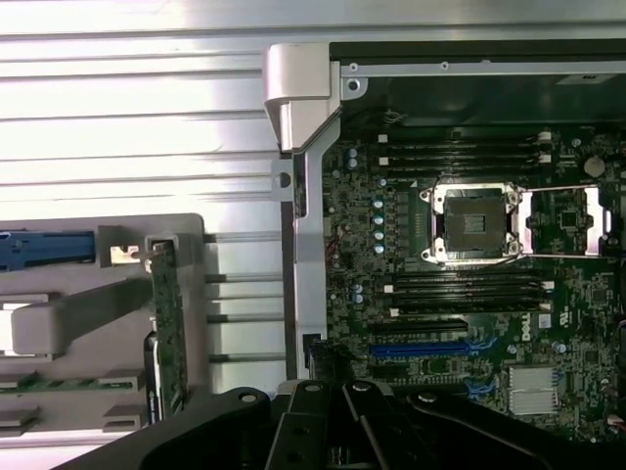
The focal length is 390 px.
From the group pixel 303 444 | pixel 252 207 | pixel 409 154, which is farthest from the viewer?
pixel 252 207

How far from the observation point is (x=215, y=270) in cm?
37.7

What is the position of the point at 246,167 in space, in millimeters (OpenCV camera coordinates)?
(-63, -69, 373)

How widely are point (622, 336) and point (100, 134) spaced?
21.19 inches

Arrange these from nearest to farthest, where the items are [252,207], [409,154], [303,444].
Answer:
[303,444], [409,154], [252,207]

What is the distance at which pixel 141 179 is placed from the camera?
37.4 centimetres

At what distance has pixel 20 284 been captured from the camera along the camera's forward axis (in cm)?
36.6

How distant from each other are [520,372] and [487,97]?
254mm

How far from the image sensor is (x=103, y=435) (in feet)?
1.248

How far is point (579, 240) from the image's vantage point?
0.360 m

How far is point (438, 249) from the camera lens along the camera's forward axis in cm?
35.4

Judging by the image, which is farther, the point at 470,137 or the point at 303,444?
the point at 470,137

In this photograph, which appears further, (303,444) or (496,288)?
(496,288)

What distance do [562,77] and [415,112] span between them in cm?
10.7

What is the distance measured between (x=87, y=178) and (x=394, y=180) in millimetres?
296

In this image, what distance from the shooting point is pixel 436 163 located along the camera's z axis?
35.4 cm

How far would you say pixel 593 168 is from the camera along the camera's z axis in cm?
35.3

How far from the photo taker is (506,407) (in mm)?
363

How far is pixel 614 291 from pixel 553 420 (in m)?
0.137

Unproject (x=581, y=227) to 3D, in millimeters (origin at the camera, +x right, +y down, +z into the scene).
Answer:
(254, -11, 360)

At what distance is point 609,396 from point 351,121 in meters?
0.357

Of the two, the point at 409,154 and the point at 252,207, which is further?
the point at 252,207

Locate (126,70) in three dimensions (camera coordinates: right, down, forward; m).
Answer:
(-0.180, -0.163, 0.369)
